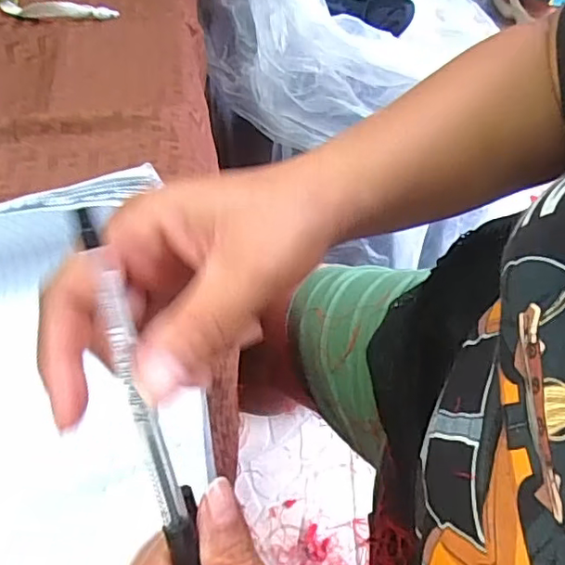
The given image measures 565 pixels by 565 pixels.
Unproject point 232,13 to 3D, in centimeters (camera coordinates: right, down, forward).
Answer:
(-6.2, -33.7, 69.5)

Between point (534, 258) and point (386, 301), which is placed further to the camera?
point (386, 301)

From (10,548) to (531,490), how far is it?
216mm

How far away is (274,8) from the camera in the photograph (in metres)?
0.58

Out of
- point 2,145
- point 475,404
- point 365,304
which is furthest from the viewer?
point 365,304

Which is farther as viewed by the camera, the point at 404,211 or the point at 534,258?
the point at 404,211

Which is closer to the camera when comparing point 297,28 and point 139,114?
point 139,114

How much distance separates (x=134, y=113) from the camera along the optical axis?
421 millimetres

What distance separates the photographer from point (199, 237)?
0.21 metres

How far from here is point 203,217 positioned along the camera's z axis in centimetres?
20.9

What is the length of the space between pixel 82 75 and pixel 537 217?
1.231 feet

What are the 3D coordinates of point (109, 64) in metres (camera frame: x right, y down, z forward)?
(-0.134, -0.173, 0.458)

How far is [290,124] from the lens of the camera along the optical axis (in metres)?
0.63

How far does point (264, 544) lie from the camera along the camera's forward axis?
923mm

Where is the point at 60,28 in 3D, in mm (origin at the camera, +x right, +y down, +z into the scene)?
(-181, -212, 484)

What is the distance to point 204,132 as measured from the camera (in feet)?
1.48

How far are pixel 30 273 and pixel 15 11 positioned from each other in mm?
290

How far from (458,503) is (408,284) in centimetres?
27.5

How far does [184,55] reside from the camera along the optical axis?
1.570ft

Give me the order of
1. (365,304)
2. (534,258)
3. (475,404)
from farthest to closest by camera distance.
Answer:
(365,304) > (475,404) > (534,258)

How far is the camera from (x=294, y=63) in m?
0.59

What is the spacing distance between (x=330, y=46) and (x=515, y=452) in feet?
1.49

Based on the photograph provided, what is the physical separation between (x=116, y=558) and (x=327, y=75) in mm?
478
